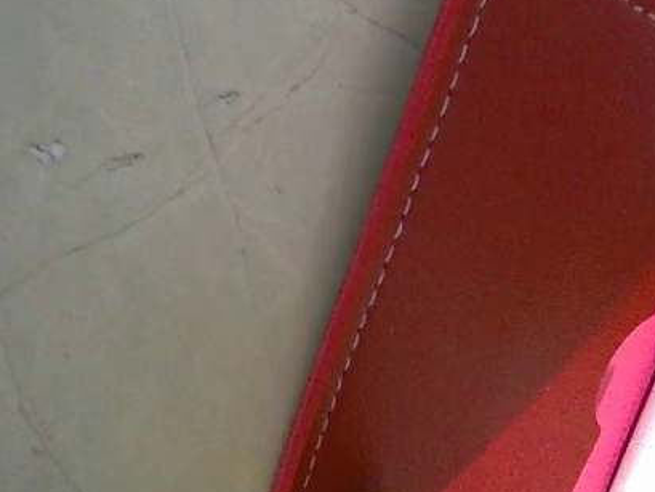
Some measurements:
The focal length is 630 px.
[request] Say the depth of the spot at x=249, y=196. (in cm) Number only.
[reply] 7.0
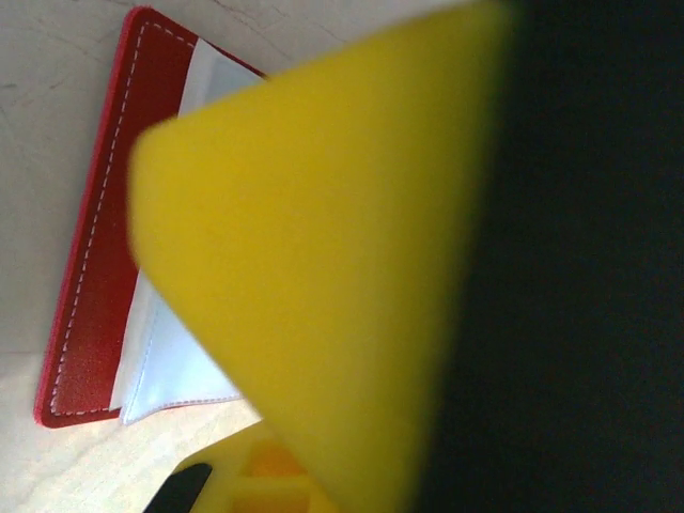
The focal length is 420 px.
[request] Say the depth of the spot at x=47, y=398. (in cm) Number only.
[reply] 10.5
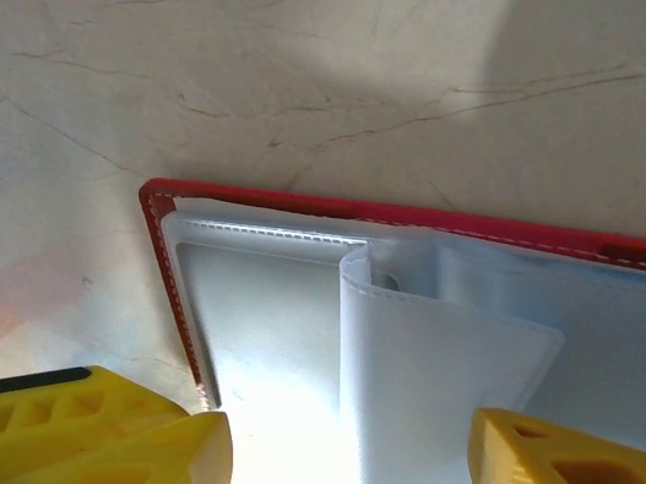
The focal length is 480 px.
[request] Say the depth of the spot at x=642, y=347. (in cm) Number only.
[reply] 8.0
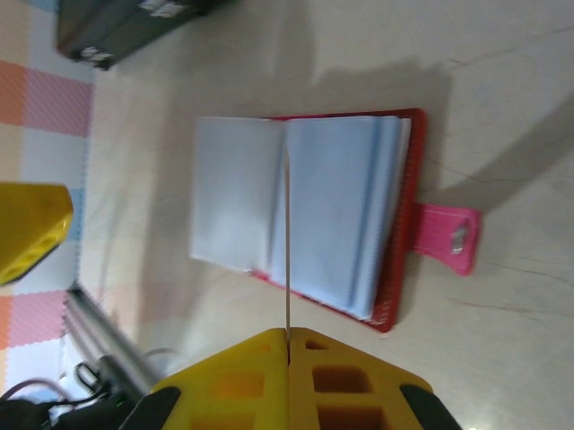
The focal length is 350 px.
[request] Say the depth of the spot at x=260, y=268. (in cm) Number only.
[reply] 23.3
